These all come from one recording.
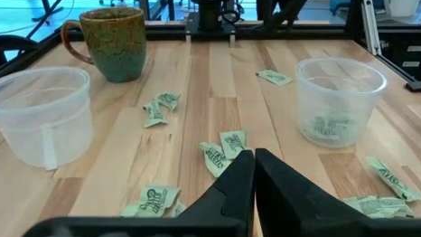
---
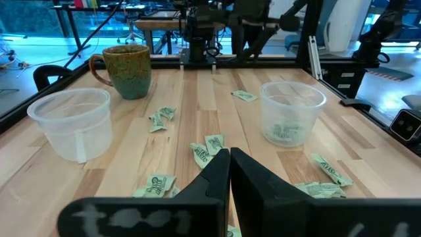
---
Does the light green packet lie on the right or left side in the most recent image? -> right
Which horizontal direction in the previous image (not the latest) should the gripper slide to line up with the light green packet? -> right
